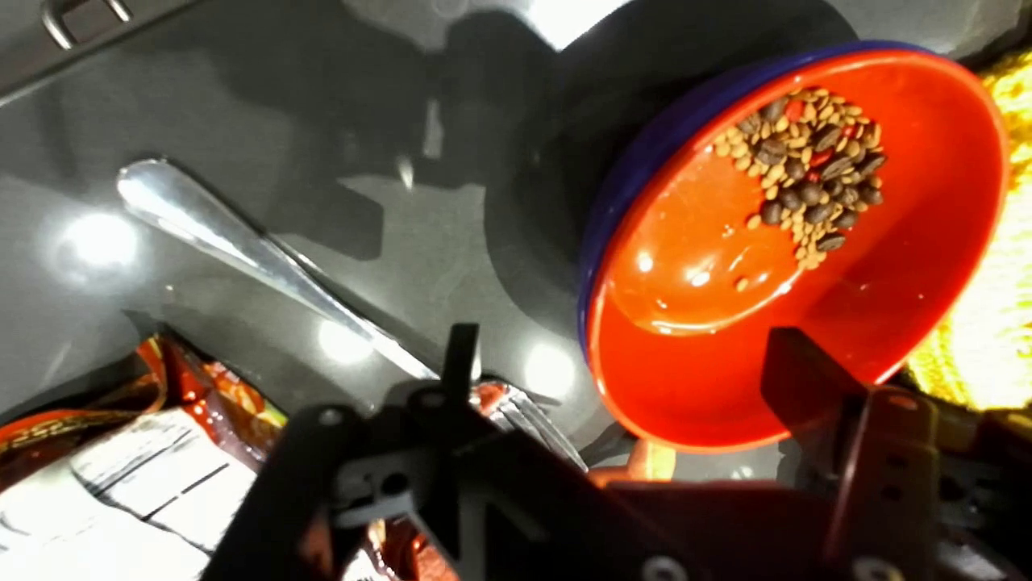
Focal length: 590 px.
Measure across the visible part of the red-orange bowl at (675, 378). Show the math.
True span ≈ 13.7 cm
Opposite edges: (628, 428), (966, 71)
Span in the image = √((966 − 628)² + (428 − 71)²) = 492 px
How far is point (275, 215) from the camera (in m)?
0.186
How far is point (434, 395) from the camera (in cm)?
11.8
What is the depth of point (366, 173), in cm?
18.5
